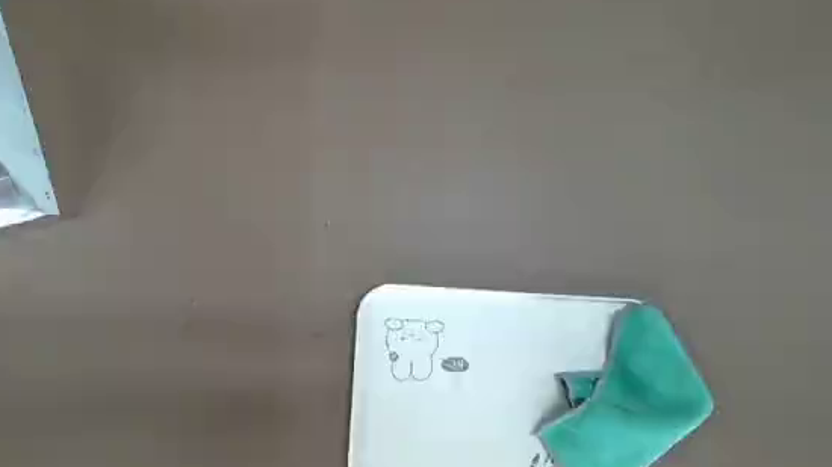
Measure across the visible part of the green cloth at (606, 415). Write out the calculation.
Physical size ≈ 17.1 cm
Opposite edges: (553, 464), (682, 347)
Apparent size = sqrt((682 - 553)^2 + (464 - 347)^2) = 174 px
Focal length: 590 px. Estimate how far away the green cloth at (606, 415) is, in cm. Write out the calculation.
Depth = focal length * physical size / apparent size = 590 * 17.1 / 174 = 58.0 cm
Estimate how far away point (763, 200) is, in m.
0.589
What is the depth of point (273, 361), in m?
0.599
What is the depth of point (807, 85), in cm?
58.1
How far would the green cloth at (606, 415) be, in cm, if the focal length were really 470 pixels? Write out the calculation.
Depth = focal length * physical size / apparent size = 470 * 17.1 / 174 = 46.2 cm
